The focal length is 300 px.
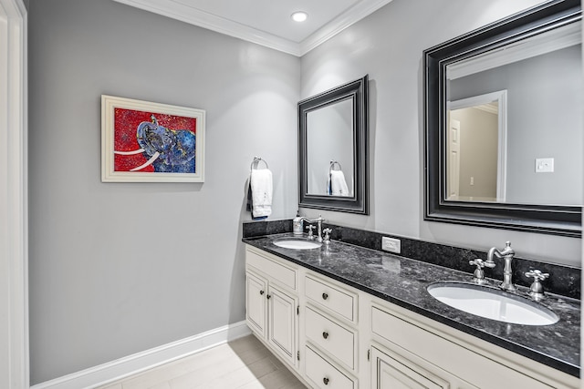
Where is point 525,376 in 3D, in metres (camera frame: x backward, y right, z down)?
(-0.87, 0.67, 0.53)

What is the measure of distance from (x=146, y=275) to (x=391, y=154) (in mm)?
1881

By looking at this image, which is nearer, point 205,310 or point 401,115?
point 401,115

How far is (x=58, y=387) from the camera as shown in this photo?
1.83 metres

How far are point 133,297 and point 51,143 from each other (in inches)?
43.6

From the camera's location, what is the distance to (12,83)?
1.51 meters

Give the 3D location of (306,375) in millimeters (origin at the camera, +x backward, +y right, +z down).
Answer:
(-1779, 83, 1072)

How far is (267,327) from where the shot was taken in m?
2.16

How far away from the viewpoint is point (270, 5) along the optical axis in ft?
7.02

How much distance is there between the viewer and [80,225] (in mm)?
1891

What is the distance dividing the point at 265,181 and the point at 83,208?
4.17ft

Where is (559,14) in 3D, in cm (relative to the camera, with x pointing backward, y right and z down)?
(-125, 111, -75)

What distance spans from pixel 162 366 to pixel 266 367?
0.75 metres

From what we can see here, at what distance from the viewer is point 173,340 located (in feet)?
7.35

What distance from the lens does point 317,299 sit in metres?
1.69

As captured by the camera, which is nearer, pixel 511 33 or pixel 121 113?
pixel 511 33

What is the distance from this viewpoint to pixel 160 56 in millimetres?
2133

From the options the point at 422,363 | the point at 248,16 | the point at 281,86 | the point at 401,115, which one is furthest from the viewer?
the point at 281,86

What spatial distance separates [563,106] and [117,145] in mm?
2381

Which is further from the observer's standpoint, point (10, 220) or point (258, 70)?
point (258, 70)

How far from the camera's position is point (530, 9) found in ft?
4.35

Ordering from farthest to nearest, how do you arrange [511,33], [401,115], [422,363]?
[401,115] > [511,33] > [422,363]

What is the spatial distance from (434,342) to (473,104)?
46.5 inches
